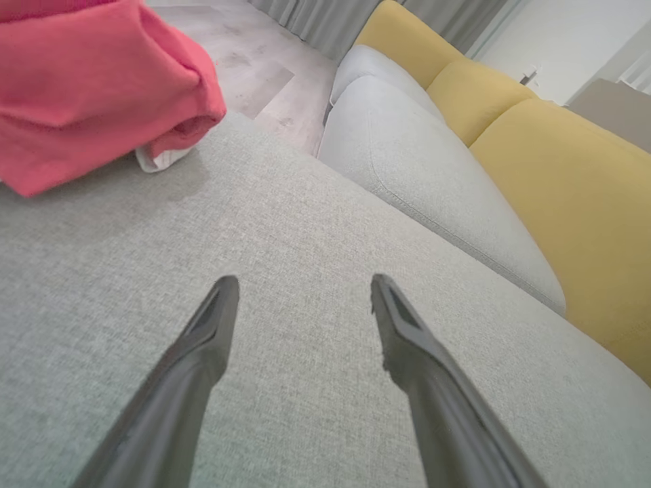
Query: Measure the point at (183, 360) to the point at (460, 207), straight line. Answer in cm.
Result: Approx. 66.7 cm
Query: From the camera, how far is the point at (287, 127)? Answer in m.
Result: Approx. 1.420 m
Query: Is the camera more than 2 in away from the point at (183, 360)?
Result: Yes
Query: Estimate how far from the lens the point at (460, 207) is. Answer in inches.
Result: Approx. 26.1 in
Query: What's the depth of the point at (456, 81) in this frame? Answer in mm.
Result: Approx. 2108 mm
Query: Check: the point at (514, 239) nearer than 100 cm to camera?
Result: Yes
